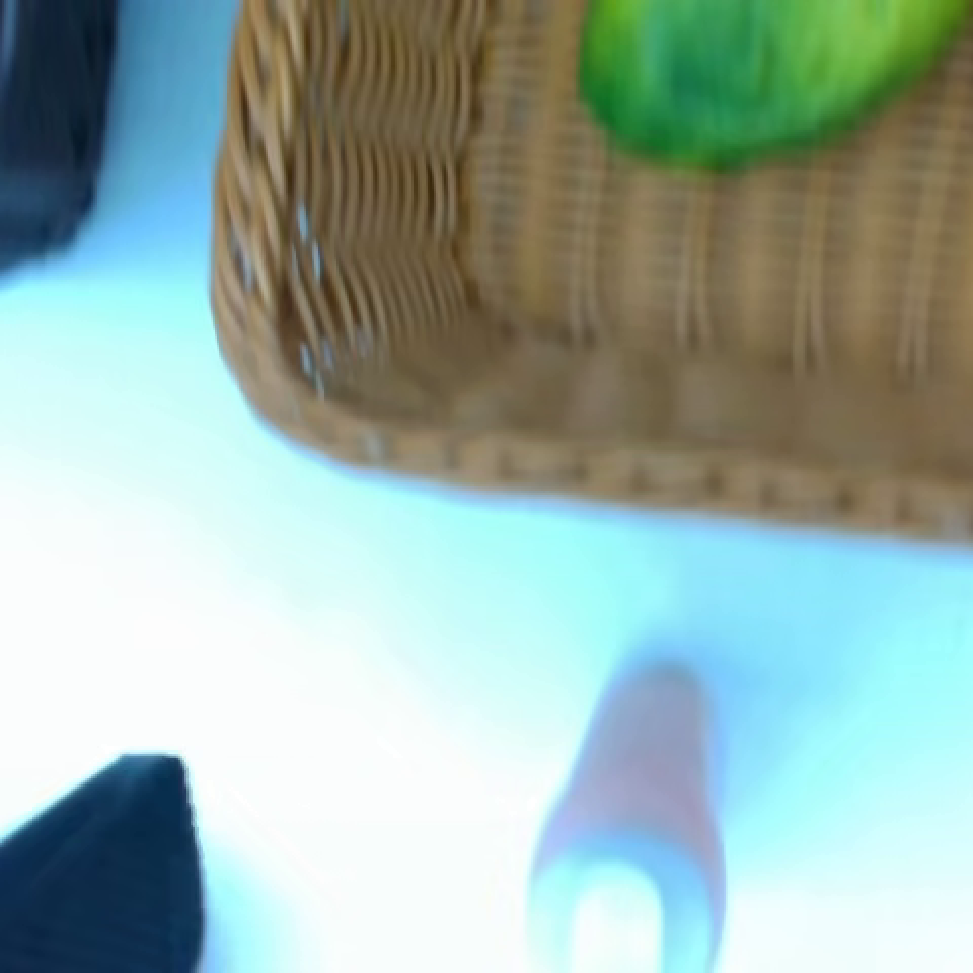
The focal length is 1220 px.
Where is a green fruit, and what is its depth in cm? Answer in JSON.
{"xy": [694, 82], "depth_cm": 21.9}
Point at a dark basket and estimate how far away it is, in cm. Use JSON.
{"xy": [37, 51], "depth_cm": 23.5}
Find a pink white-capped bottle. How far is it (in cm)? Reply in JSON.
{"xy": [627, 876], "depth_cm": 17.9}
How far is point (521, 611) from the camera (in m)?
0.292
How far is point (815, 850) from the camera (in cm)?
28.8
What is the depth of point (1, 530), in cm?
29.9
